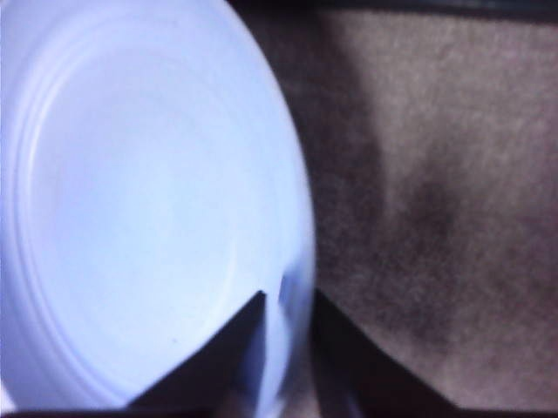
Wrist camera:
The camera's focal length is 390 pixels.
Q: Of the spot at pixel <87, 226> and the spot at pixel <368, 94>, which sits deeper in the scene?
A: The spot at pixel <87, 226>
Q: please estimate depth for the spot at pixel <457, 353>
Report lengths in centimeters. A rough figure will do.
A: About 11 centimetres
Q: How far do you reckon the spot at pixel <316, 252> is from the spot at pixel <87, 226>? Report lengths in centimeters. A rough figure will do.
A: About 10 centimetres
Q: Compute the depth of the spot at pixel <316, 252> in camera coordinates. Report lengths in centimeters. A rough figure will do.
A: About 12 centimetres
Q: Which has the larger depth value, the spot at pixel <499, 365> or the spot at pixel <4, 186>?
A: The spot at pixel <4, 186>
Q: Where along the depth axis is the spot at pixel <111, 186>, counting from the camera? Report lengths in centimeters. A rough figure will do.
A: About 15 centimetres
Q: Could you work out the distance between the spot at pixel <499, 365> and the spot at pixel <368, 94>? Report lengths in centimeters. A rough figure will do.
A: About 8 centimetres
